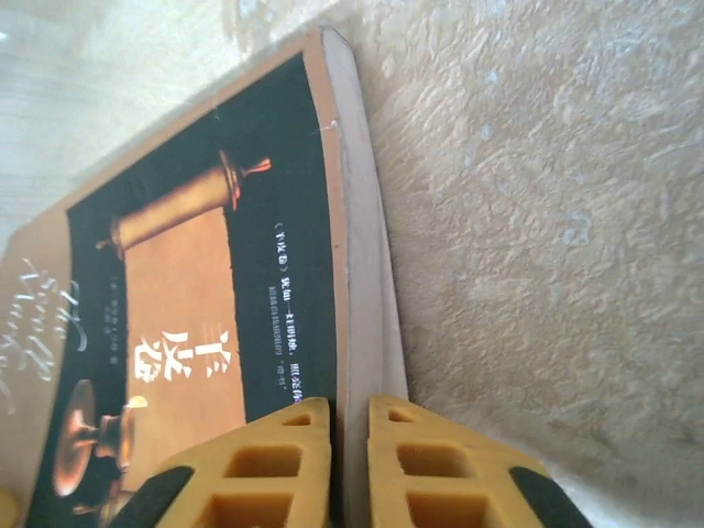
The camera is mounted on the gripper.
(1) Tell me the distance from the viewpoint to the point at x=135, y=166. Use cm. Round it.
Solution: The depth of the point at x=135, y=166 is 15 cm.
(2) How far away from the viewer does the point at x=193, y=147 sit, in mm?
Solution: Along the camera's viewing axis, the point at x=193, y=147 is 132 mm out.
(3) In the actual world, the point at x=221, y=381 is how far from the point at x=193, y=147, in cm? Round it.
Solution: From the point at x=221, y=381 to the point at x=193, y=147 it is 7 cm.
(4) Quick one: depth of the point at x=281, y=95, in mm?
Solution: The z-distance from the camera to the point at x=281, y=95 is 108 mm.
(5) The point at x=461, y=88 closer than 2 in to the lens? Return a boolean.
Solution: False
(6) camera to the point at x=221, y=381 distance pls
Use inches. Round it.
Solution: Relative to the camera, the point at x=221, y=381 sits at a depth of 5 in.
